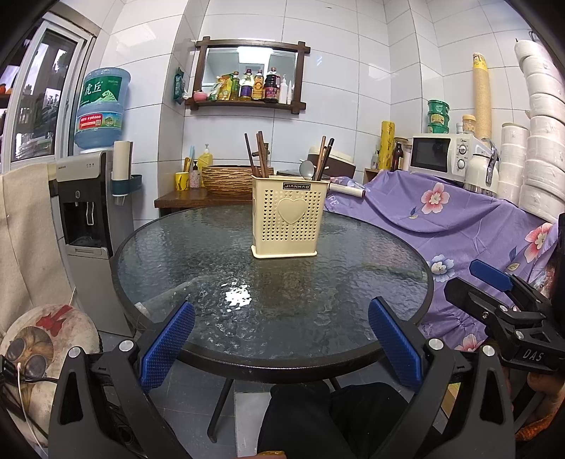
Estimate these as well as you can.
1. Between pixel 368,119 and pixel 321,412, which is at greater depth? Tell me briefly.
Pixel 368,119 is further.
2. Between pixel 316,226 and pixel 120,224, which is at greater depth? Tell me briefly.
Pixel 120,224 is further.
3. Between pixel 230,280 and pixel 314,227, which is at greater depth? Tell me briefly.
Pixel 314,227 is further.
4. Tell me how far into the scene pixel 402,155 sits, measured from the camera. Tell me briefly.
Looks like 44.6 inches.
